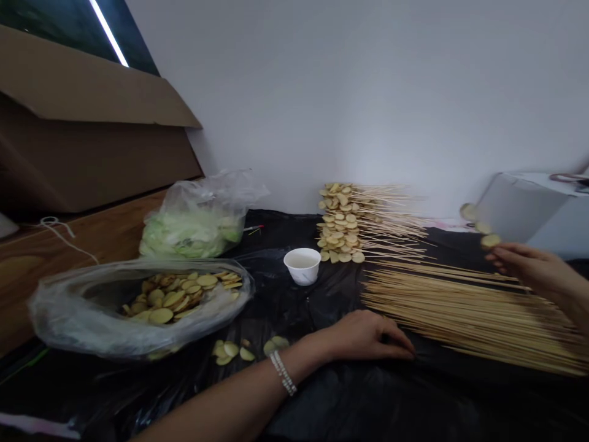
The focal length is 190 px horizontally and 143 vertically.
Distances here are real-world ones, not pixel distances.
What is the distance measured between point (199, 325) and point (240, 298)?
0.085 meters

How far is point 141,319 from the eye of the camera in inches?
12.99

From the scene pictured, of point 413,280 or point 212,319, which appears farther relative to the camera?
point 413,280

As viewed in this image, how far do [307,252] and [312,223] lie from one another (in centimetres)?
28.9

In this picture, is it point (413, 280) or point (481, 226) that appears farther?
point (413, 280)

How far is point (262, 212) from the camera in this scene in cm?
77.0

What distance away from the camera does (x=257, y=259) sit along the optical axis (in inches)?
19.07

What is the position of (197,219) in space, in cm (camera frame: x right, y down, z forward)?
(-21.4, -0.3, 46.3)

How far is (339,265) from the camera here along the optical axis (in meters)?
0.450

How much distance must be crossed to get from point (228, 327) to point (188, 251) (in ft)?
0.695

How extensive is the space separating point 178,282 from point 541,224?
2.559 feet

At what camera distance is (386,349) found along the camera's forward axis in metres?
0.238

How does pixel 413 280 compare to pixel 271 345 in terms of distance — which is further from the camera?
pixel 413 280

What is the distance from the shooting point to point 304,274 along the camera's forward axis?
0.371 metres

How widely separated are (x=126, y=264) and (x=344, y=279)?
0.380 meters

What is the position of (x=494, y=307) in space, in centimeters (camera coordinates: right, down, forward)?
(34.6, 19.9, 28.4)

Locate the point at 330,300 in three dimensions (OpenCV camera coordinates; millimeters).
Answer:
(70, 202, 357)

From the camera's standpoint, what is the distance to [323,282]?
0.402 m

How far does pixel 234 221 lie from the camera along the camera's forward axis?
0.498 metres

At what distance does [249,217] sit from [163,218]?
33.5 cm

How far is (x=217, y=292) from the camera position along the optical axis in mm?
393
